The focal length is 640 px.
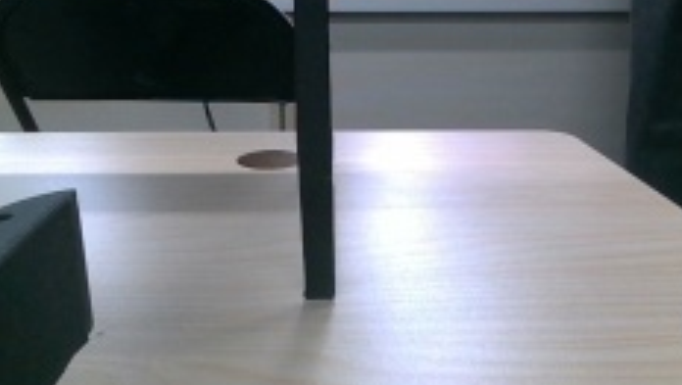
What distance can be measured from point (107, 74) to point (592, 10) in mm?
1126

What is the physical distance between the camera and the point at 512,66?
1.50 m

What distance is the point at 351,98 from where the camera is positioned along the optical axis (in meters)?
1.50

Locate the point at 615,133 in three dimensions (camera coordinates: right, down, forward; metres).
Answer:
(0.666, -0.143, 1.554)

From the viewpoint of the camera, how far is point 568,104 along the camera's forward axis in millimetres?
1528

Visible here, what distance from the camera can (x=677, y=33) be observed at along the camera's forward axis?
1.21 metres

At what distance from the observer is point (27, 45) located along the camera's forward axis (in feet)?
2.53

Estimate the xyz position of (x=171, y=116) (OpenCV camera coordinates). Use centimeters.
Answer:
(-38.7, -17.5, 145.1)

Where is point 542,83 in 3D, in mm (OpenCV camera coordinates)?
(475, -258, 1511)

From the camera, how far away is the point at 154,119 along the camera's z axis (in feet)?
4.76

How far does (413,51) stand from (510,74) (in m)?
0.24

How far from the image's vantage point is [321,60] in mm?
185

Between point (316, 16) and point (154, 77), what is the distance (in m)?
0.68

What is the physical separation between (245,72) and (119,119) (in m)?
0.74

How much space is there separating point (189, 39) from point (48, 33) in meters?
0.17

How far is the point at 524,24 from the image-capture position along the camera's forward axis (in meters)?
1.47

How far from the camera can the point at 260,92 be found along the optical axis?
0.84 metres
